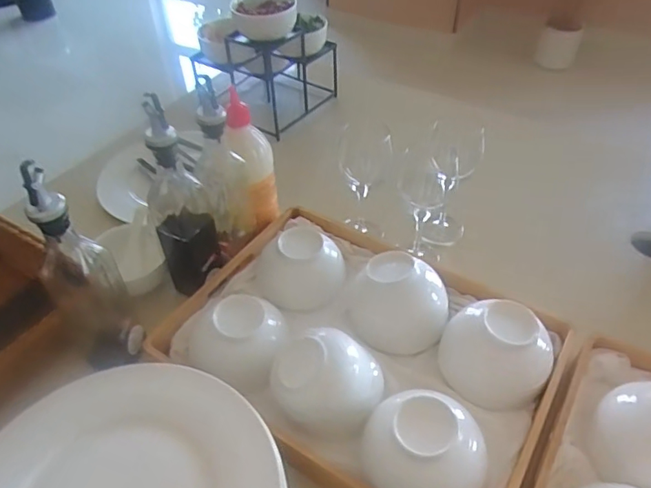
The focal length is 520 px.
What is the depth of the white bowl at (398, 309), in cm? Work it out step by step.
Endpoints: (398, 250), (398, 355)
Real size ≈ 12.4 cm
Apparent size = 355 - 250 = 105 px
Distance from the camera = focal length * real size / apparent size = 520 * 12.4 / 105 = 61.4 cm
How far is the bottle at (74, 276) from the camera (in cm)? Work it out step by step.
Endpoints: (19, 165), (136, 361)
Real size ≈ 22.8 cm
Apparent size = sqrt((136 - 19)^2 + (361 - 165)^2) = 228 px
Distance from the camera = focal length * real size / apparent size = 520 * 22.8 / 228 = 52.0 cm
